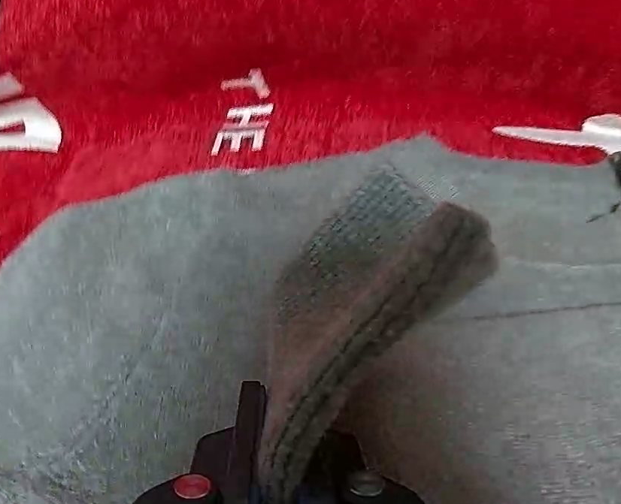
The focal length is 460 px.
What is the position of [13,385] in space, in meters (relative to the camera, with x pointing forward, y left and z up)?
(0.153, 0.119, -0.053)

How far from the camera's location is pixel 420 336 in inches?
6.43

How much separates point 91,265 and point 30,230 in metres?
0.133

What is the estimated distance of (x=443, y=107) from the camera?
0.277 meters

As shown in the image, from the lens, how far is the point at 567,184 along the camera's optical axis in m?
0.219

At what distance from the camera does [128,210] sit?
0.711 ft

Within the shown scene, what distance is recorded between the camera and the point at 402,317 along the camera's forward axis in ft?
0.248

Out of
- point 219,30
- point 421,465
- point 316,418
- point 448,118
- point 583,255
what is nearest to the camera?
point 316,418

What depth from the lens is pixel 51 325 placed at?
0.173 meters

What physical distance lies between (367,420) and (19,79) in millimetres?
341

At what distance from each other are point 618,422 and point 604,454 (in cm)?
1.4

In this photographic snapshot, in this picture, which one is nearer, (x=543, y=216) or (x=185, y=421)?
(x=185, y=421)

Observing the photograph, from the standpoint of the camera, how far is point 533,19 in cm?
20.8

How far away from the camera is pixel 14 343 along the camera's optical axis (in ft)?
0.551

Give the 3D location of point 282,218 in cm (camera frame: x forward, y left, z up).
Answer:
(20.8, 1.3, 1.5)

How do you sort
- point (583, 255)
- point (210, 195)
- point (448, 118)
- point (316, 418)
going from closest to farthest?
point (316, 418), point (583, 255), point (210, 195), point (448, 118)

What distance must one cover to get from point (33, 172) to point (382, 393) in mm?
324

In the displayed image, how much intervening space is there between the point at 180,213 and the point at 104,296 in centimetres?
5.4

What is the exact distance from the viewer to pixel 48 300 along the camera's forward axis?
0.182 m

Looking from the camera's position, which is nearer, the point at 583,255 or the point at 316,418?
the point at 316,418

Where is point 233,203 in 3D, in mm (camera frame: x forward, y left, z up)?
(215, 36, 23)
